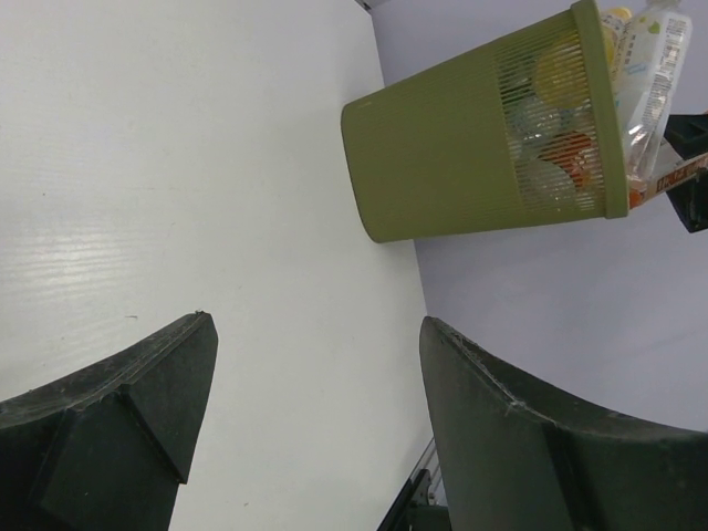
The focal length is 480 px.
> Depth reading at the spot at pixel (273, 491)?
(A) 0.207 m
(B) 0.384 m
(B)
> Say the depth of the spot at pixel (434, 167).
(A) 0.589 m
(B) 3.034 m
(C) 1.017 m
(D) 1.756 m
(A)
> From the spot at pixel (4, 141), how far is the spot at pixel (262, 257)?
(A) 0.059 m
(B) 0.030 m
(C) 0.220 m
(D) 0.114 m
(C)
